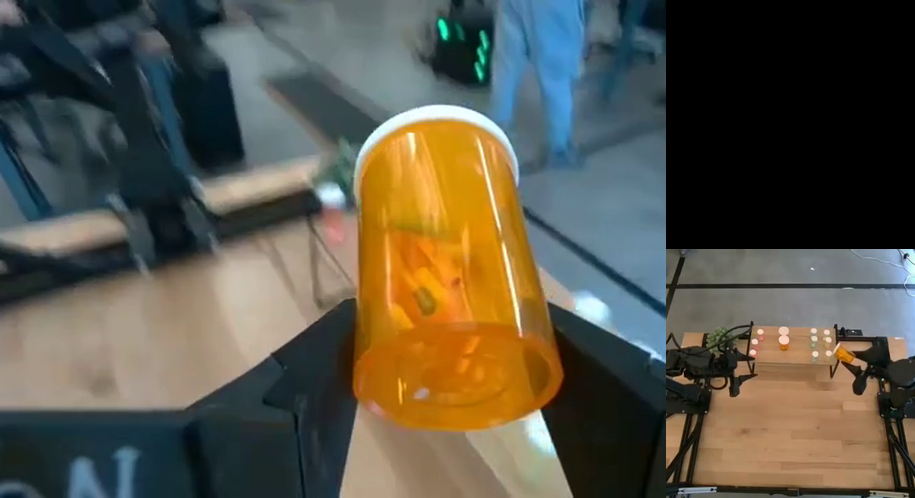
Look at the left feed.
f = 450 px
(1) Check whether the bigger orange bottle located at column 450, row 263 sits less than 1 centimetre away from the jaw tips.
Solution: no
